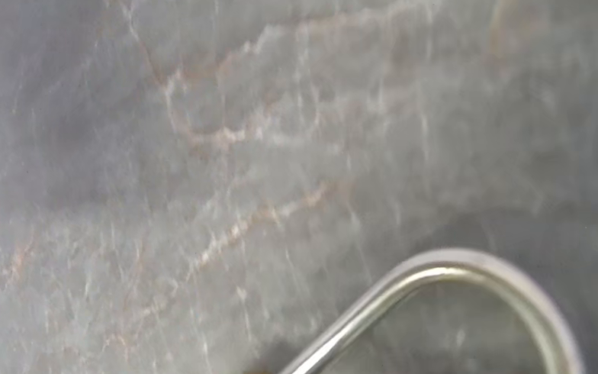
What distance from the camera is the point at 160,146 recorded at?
0.176 meters

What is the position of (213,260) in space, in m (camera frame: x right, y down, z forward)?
(-0.026, 0.022, 0.154)

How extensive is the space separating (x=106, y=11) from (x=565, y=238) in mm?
178

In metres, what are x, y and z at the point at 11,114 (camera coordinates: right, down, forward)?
(-0.148, -0.033, 0.272)

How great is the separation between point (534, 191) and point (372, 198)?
3.4 cm

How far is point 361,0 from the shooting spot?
0.121 metres

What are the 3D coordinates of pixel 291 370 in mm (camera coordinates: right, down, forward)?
(-2, 44, 124)

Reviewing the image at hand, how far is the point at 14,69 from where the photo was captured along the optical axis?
270 millimetres

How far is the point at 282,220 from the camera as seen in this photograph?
0.135 m

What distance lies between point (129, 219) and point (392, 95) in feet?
0.376

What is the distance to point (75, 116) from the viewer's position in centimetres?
22.1

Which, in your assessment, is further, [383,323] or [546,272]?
[383,323]

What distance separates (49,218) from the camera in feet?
0.780

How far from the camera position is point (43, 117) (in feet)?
0.803

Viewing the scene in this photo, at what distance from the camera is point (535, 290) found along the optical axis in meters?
0.090

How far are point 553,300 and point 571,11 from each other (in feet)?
0.149

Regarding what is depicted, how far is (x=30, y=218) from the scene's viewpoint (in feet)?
0.841

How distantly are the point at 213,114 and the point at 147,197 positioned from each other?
0.044 metres

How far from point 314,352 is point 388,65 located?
0.064 meters
